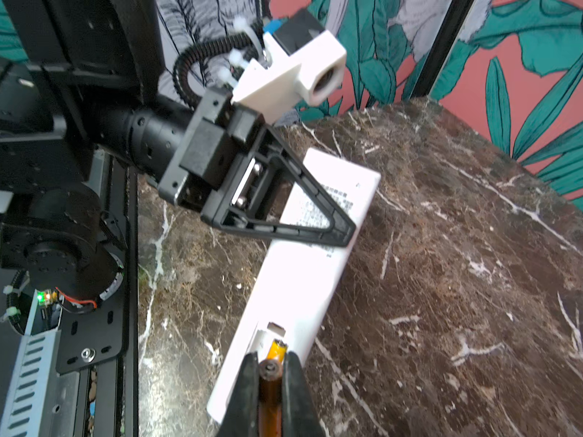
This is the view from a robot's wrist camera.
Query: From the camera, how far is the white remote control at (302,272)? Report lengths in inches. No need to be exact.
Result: 6 in.
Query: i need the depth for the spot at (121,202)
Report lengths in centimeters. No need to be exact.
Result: 39 cm.
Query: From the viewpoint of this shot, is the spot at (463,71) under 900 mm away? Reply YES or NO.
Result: YES.
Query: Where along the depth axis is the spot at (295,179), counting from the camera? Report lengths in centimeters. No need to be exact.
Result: 15 cm.
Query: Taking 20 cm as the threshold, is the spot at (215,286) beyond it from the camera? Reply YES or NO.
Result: YES.
